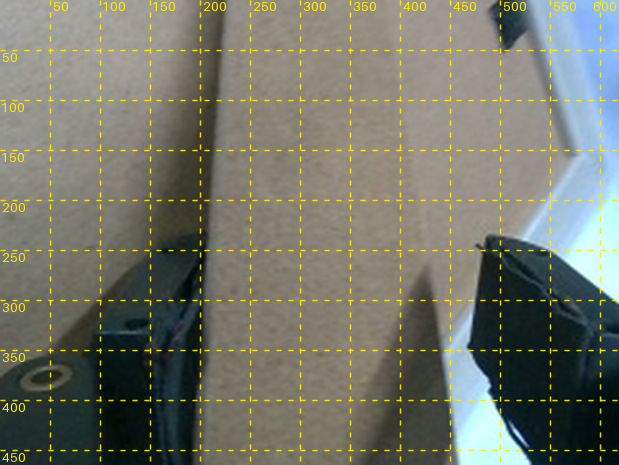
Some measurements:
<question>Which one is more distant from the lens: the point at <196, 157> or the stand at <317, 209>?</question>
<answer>the point at <196, 157></answer>
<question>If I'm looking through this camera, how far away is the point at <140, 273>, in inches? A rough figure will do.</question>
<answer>3 inches</answer>
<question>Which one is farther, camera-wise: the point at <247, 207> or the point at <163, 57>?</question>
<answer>the point at <163, 57></answer>
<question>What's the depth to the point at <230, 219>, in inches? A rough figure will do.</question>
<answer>4 inches</answer>
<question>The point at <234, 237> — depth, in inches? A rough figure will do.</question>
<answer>3 inches</answer>
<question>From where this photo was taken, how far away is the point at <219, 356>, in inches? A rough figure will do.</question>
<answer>3 inches</answer>
